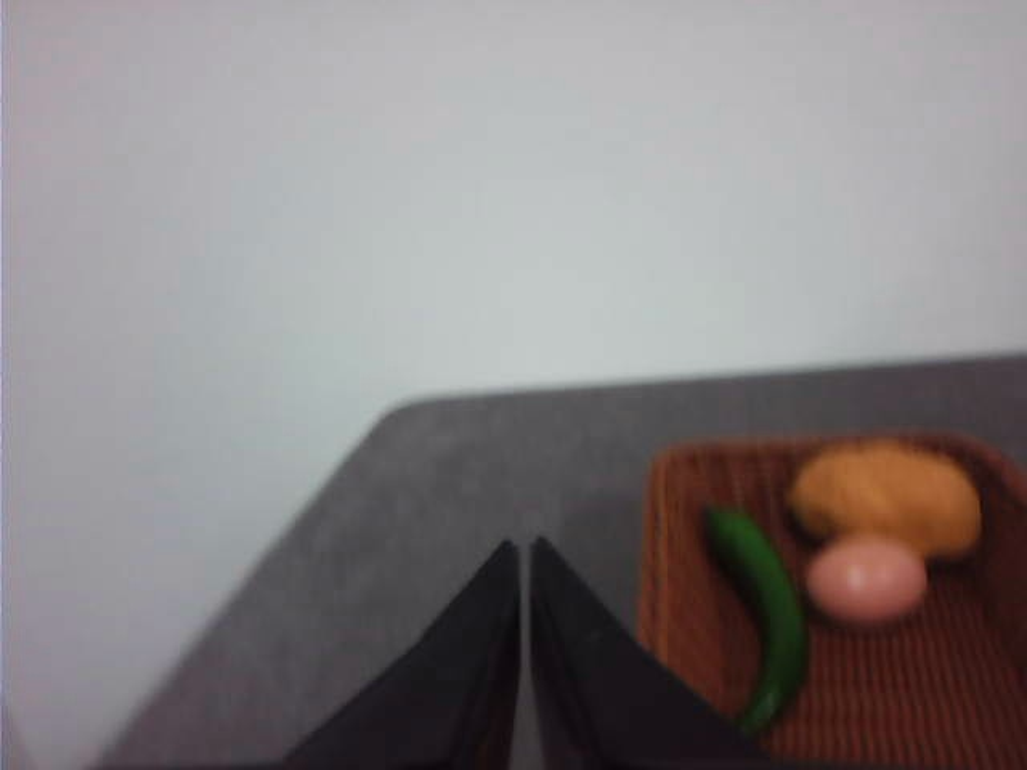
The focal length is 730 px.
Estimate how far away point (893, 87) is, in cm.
65.5
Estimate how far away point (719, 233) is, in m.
0.710
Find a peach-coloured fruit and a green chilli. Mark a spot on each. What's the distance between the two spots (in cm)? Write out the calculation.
Peach-coloured fruit: at (865, 579), depth ≈ 35.4 cm
Green chilli: at (764, 618), depth ≈ 35.5 cm
Difference in the image plane ≈ 5.2 cm
Depth difference = 35.5 - 35.4 = 0.1 cm
Straight-line distance = √(difference in the image plane² + depth difference²) = √(5.2² + 0.1²) = 5.2 cm
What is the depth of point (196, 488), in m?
0.837
